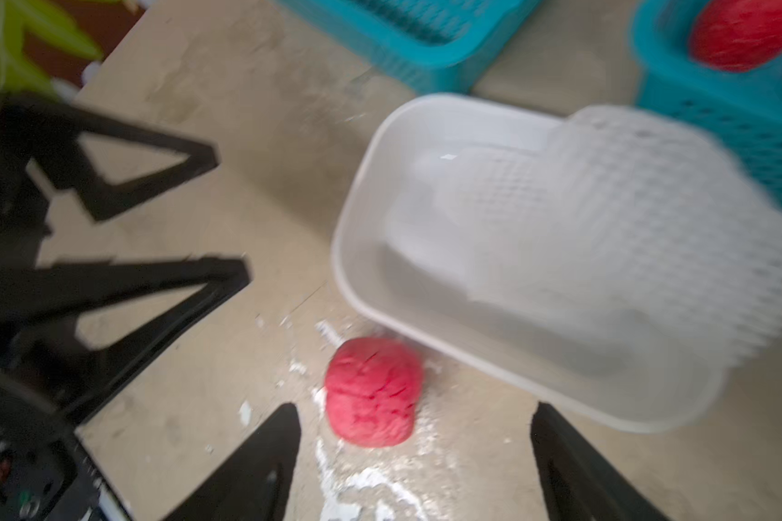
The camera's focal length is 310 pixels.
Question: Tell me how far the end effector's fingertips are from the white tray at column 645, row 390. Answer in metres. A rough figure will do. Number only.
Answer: 0.18

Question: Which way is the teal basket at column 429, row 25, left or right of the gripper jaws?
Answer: right

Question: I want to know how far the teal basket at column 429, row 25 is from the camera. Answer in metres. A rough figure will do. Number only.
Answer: 0.33

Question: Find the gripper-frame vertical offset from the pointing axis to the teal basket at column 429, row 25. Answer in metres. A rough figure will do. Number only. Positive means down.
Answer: -0.14

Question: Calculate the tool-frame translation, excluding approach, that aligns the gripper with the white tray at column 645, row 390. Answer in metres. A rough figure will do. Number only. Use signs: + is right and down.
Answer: (0.14, 0.07)

